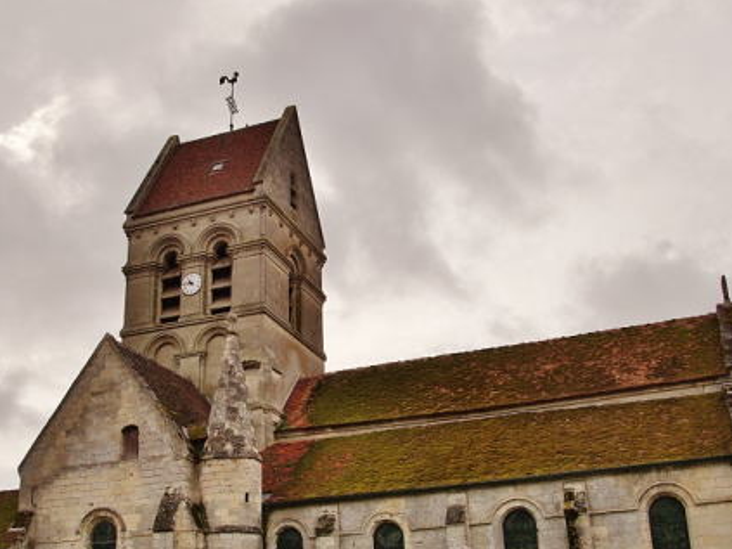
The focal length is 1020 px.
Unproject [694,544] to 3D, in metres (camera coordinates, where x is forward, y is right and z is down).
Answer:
(21.67, 6.85, 5.64)

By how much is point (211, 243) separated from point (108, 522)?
11.6m

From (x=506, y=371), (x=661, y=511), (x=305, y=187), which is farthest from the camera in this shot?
(x=305, y=187)

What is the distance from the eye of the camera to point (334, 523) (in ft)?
80.0

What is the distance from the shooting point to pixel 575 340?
29.9 meters

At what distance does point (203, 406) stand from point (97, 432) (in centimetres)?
464

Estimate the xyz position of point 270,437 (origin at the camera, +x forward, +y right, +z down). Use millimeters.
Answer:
(29567, -2768, 4726)

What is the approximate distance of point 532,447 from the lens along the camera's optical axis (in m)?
24.7

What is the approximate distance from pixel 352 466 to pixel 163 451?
4.86 m

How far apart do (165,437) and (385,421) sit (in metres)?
6.57

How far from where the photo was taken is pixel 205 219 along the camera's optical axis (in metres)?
34.1

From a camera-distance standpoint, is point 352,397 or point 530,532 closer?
point 530,532

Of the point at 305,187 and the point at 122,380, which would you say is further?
the point at 305,187

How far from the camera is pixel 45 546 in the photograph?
81.0 ft

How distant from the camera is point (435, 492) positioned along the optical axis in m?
23.9

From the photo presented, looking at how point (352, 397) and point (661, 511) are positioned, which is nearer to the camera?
point (661, 511)

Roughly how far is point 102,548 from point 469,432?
31.7 ft

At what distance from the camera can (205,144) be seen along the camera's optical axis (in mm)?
38013

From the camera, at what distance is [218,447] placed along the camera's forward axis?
80.8 feet

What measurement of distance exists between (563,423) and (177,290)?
14.0 meters

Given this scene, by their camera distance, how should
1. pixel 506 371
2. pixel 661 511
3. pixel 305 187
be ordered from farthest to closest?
1. pixel 305 187
2. pixel 506 371
3. pixel 661 511

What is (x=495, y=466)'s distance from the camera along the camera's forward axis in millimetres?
24132

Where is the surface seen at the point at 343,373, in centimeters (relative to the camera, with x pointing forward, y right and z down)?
(3244, -72, 313)
